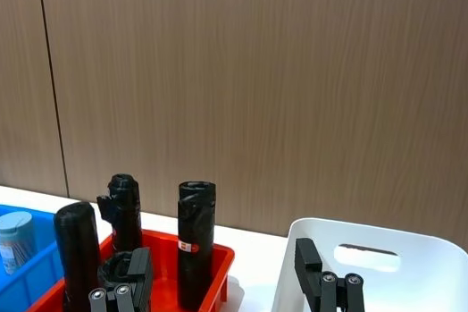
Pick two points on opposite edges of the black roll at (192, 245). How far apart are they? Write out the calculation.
Real span ~ 4.0 cm
Endpoints: (179, 245), (212, 246)
Apparent span = sqrt((212 - 179)**2 + (246 - 245)**2) = 33 px
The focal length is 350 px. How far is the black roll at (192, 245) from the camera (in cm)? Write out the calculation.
Depth = focal length * real span / apparent span = 350 * 4.0 / 33 = 42.4 cm
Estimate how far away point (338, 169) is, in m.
0.555
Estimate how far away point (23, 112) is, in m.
0.706
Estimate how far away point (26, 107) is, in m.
0.701
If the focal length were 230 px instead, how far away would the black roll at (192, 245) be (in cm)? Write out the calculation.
Depth = focal length * real span / apparent span = 230 * 4.0 / 33 = 27.9 cm
